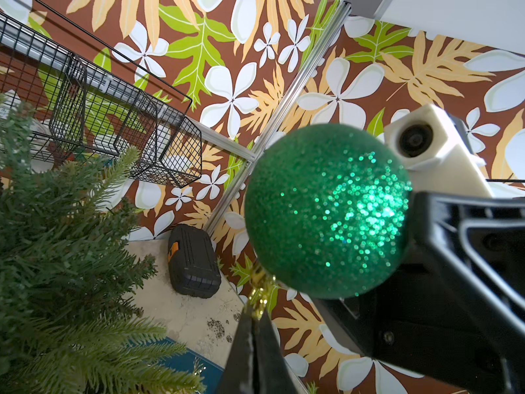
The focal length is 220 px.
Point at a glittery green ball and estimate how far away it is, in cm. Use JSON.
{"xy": [328, 192], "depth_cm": 5.8}
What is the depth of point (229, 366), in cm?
6.3
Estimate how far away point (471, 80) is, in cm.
54.6
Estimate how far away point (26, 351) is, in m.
0.151
